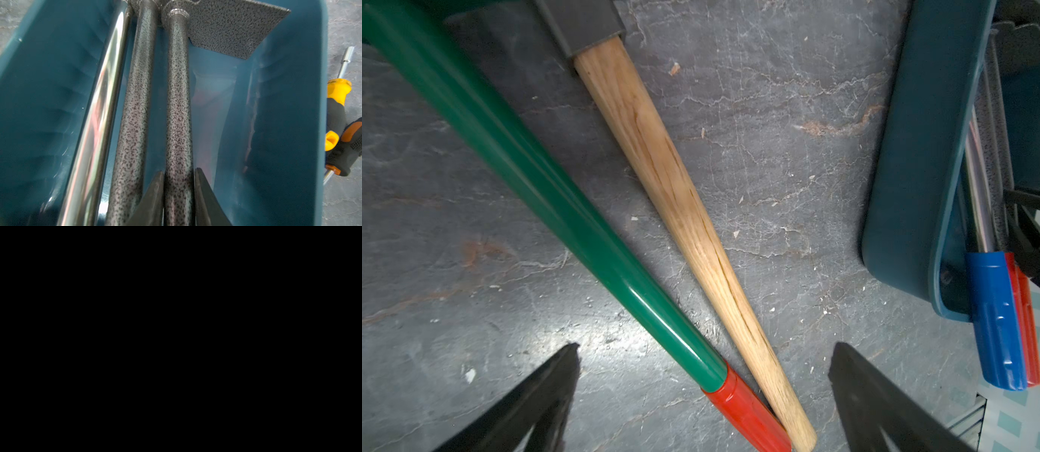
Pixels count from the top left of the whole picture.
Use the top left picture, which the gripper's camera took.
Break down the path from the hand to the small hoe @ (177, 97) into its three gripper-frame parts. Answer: 0.2 centimeters to the left, 4.8 centimeters up, 3.9 centimeters forward.
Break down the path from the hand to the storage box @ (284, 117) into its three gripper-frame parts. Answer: 11.4 centimeters to the right, 2.0 centimeters up, 5.8 centimeters forward.
